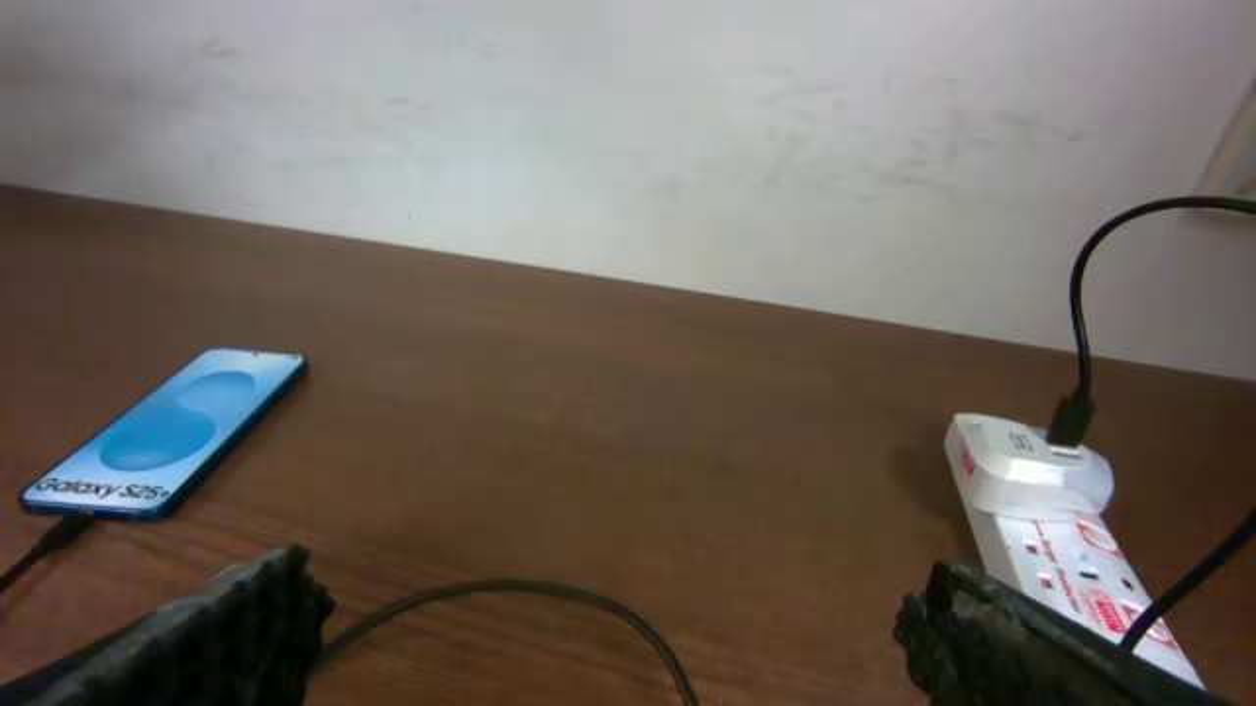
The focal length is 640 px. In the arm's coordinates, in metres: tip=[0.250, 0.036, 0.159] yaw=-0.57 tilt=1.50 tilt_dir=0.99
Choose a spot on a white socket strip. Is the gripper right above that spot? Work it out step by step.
White socket strip: pixel (1056, 557)
Going straight down, the gripper lands: below the picture
Error right in the picture ≈ 0.225 m
Error up in the picture ≈ 0.159 m
Picture right, in the arm's axes = (cos(yaw), sin(yaw)) = (cos(-0.57), sin(-0.57)) = (0.842, -0.540)
Picture up, in the arm's axes = (-sin(yaw), cos(yaw)) = (0.540, 0.842)
Move = error right × picture right + error up × picture up = 0.225 × (0.842, -0.540) + 0.159 × (0.540, 0.842) = (0.275, 0.012) m
New position = tip + move = (0.250, 0.036) + (0.275, 0.012) = (0.525, 0.048) m
Distance to move = √(0.275² + 0.012²) = 0.275 m
Lined up (within 0.02 m)? 0.275 ≥ 0.02, so no
